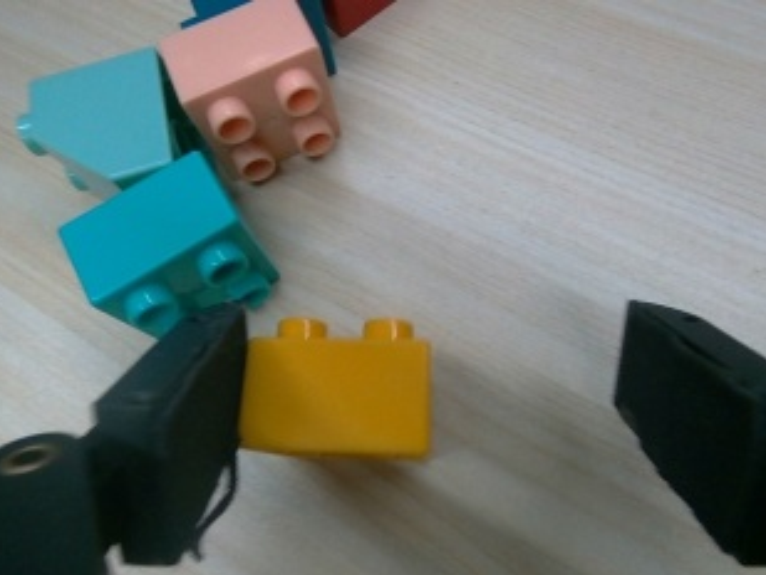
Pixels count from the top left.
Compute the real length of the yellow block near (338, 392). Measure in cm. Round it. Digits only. 3
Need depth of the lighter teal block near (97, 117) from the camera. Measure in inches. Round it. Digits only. 4
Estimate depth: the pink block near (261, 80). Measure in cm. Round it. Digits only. 11
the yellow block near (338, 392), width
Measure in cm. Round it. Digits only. 2
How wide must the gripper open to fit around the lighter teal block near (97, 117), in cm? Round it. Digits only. 3
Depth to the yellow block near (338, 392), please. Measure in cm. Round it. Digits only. 9
